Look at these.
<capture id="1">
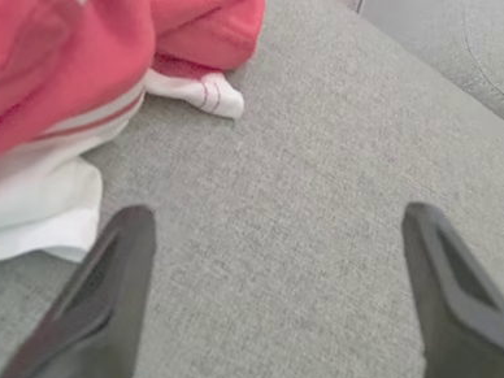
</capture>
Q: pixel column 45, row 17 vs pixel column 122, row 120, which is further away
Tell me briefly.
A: Farther: pixel column 122, row 120
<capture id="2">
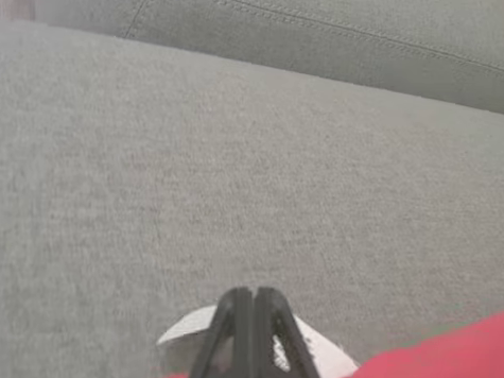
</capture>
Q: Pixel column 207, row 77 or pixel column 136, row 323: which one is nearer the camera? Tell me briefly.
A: I'd say pixel column 136, row 323.
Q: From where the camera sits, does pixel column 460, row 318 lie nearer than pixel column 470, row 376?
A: no
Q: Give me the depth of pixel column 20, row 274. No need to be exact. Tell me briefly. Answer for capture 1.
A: Close to 158 mm.
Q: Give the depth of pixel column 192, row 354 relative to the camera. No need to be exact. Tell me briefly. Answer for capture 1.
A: I'd say 167 mm.
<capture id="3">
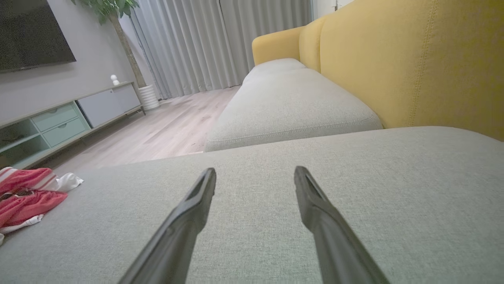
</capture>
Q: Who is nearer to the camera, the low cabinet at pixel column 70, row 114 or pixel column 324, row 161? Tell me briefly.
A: Going with pixel column 324, row 161.
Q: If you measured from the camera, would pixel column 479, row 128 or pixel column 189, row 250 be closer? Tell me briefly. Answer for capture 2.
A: Pixel column 189, row 250 sits closer.
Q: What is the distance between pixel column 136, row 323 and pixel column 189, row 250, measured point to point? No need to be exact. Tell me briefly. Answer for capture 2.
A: roughly 37 mm
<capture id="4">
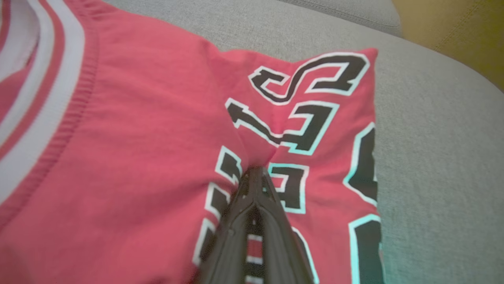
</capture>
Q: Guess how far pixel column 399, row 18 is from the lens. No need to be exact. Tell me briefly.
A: It's roughly 391 mm from the lens.
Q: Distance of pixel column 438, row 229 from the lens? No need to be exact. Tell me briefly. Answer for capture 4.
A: Looks like 104 mm.
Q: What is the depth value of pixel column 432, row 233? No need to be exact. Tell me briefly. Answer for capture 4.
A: Somewhere near 103 mm.
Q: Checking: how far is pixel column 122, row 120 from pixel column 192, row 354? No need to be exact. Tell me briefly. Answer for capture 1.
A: I'd say 67 mm.
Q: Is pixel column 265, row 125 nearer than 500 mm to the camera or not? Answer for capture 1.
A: yes
